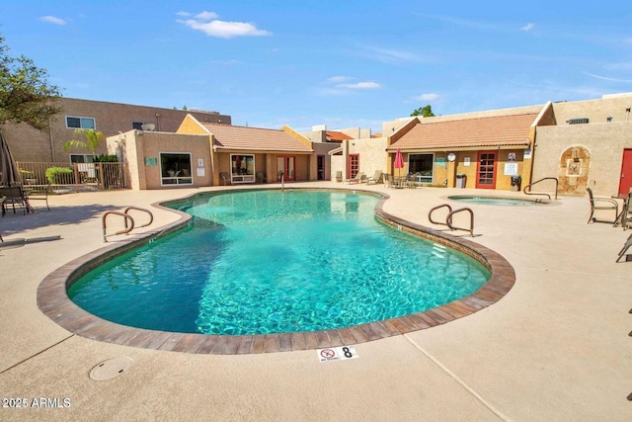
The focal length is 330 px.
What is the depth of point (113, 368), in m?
2.87
